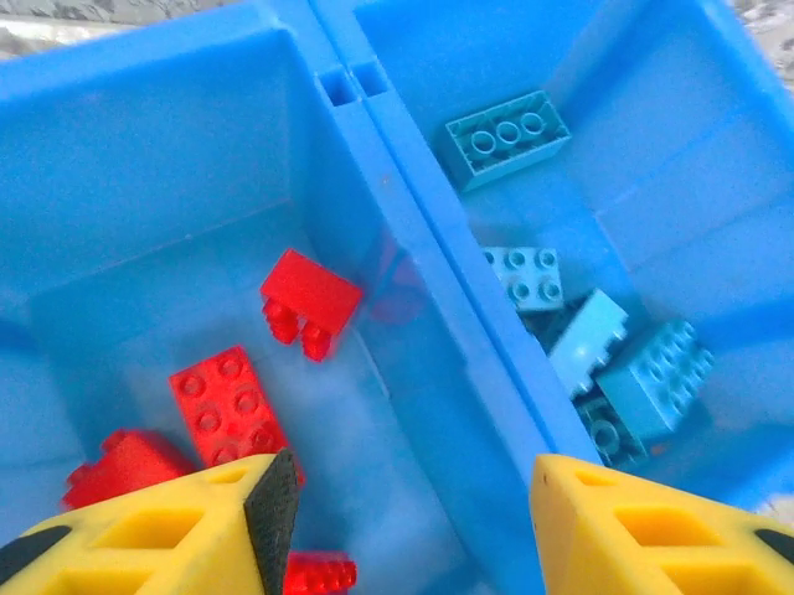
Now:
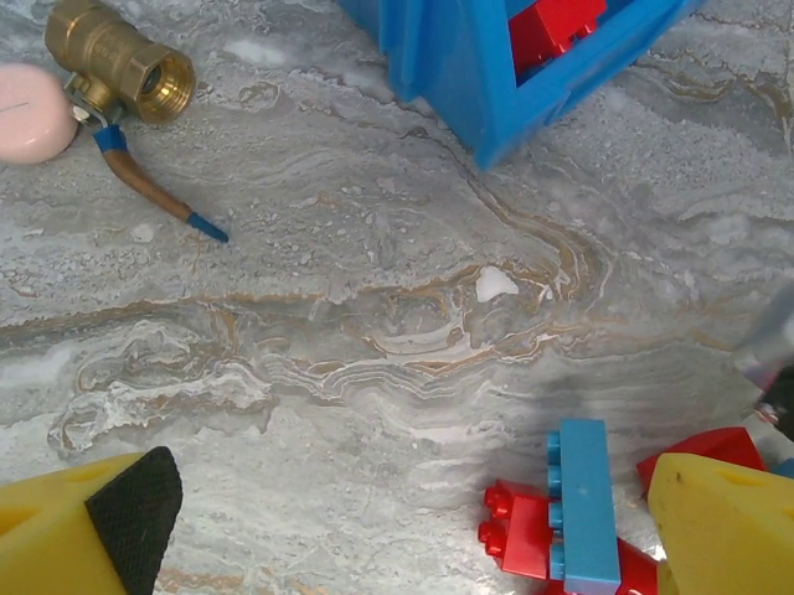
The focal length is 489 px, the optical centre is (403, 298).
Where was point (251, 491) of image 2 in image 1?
out of view
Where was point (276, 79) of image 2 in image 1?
out of view
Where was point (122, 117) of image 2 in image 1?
out of view
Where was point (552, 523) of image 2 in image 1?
out of view
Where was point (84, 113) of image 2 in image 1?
out of view
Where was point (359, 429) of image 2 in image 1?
out of view
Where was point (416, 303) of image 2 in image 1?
out of view
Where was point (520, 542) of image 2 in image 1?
out of view
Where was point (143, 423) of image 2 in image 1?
out of view
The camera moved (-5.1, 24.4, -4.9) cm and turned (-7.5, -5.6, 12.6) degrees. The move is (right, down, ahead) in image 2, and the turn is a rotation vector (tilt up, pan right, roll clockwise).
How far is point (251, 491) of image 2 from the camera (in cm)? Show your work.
In image 1: out of view, so can't triangulate
Depth ≈ 22.8 cm
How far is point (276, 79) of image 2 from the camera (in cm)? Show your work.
In image 1: out of view, so can't triangulate
Depth ≈ 26.1 cm
